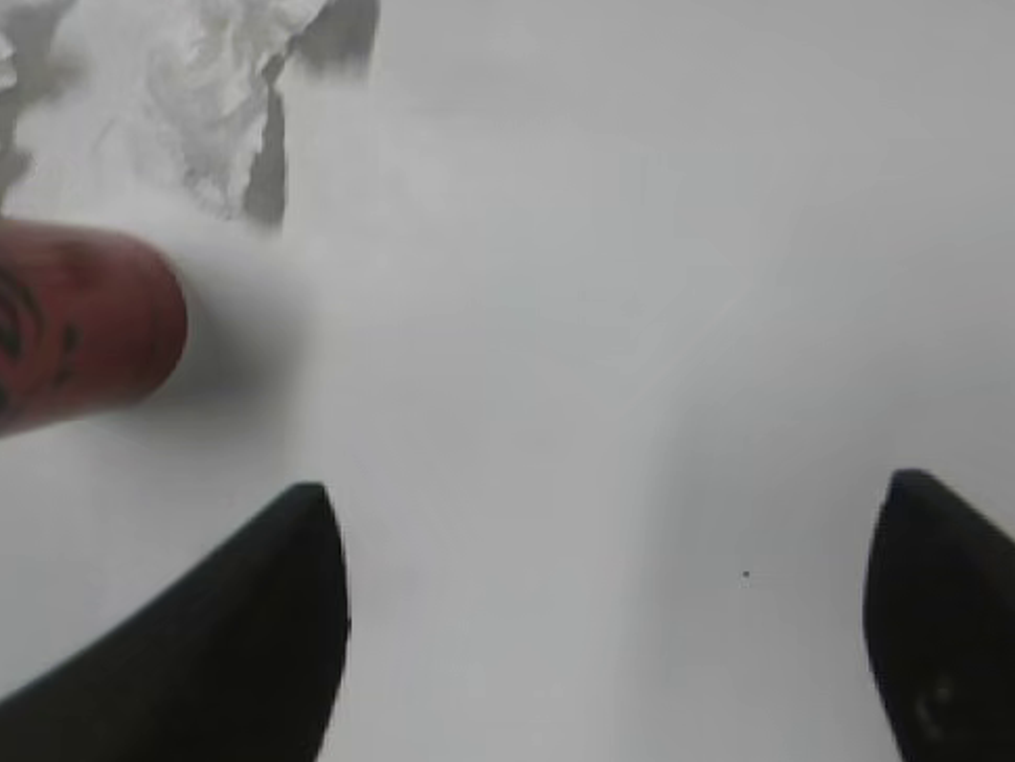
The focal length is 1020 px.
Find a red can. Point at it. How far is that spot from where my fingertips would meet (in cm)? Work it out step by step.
Where the fingertips would meet: at (614, 564), depth ≈ 12.1 cm
Red can: at (44, 333), depth ≈ 22.4 cm
Ahead = object depth - fingertip depth = 22.4 - 12.1 = 10.3 cm
Right of the fingertips ≈ -12.4 cm
Down from the fingertips ≈ -2.9 cm
Straight-line distance = √(ahead² + right² + down²) = √(10.3² + (-12.4)² + (-2.9)²) = 16.4 cm
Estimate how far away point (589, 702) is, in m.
0.32
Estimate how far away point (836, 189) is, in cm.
31.4
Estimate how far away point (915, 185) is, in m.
0.32
